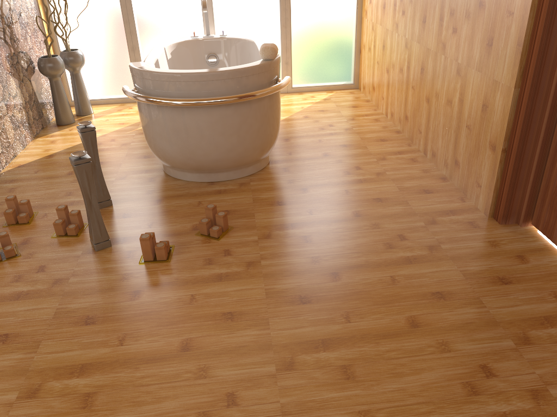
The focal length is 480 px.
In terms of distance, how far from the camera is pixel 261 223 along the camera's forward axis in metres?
2.46

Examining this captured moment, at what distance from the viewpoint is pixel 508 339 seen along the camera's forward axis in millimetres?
1697

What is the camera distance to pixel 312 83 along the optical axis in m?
4.67

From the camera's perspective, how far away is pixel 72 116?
4.02 meters

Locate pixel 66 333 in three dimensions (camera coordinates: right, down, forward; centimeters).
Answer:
(-79, 47, 179)

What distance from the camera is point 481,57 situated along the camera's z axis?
7.78 ft

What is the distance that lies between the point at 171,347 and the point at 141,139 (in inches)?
89.3

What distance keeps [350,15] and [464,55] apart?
2.12 meters

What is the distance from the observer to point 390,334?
1736 millimetres

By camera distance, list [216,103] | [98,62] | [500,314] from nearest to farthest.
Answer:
[500,314], [216,103], [98,62]

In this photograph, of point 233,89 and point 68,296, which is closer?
point 68,296

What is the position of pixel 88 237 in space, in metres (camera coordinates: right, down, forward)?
(-0.94, 0.14, 2.40)

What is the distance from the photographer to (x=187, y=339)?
175cm

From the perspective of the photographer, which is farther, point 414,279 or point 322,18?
point 322,18

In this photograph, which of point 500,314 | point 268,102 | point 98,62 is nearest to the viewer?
point 500,314

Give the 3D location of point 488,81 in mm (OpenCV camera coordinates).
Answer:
(1014, -613, 2327)

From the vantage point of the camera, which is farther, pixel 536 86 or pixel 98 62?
pixel 98 62

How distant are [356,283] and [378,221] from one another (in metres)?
0.53

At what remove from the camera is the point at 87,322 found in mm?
1845

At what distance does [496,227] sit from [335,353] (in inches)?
46.5

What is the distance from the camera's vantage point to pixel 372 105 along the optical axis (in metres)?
4.21

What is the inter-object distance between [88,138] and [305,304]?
143cm

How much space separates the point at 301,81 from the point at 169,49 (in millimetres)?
1369
